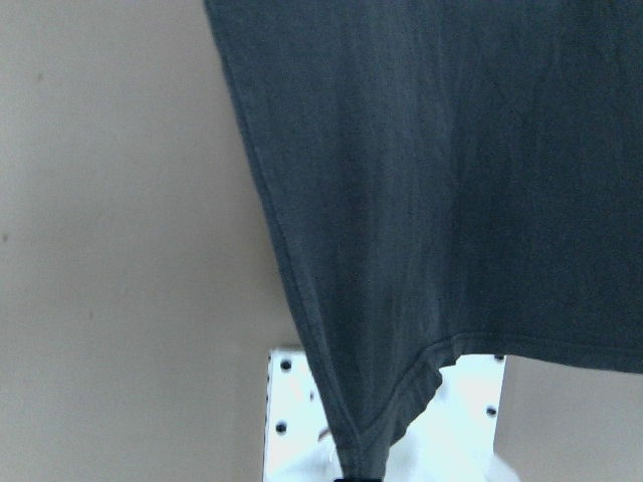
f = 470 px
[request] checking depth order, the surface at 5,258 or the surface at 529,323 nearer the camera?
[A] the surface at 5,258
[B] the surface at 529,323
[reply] A
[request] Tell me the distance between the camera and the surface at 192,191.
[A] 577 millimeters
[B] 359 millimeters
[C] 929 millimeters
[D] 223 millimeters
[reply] B
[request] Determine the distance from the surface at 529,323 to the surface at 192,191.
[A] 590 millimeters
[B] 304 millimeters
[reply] B
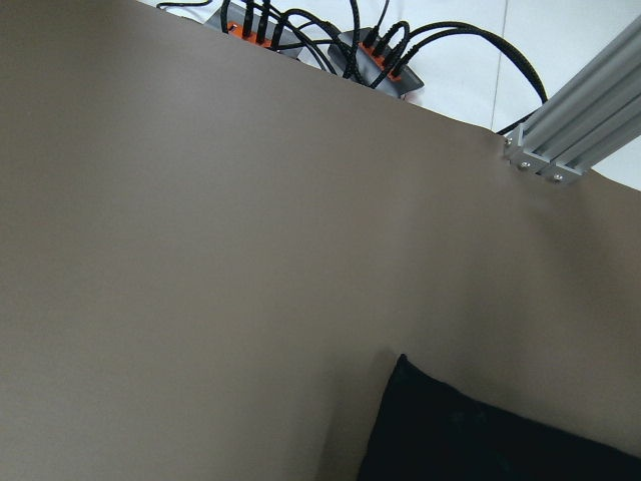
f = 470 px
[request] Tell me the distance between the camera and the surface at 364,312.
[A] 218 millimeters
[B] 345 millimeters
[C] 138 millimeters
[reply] B
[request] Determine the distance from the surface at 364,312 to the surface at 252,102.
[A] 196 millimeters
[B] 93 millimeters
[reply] A
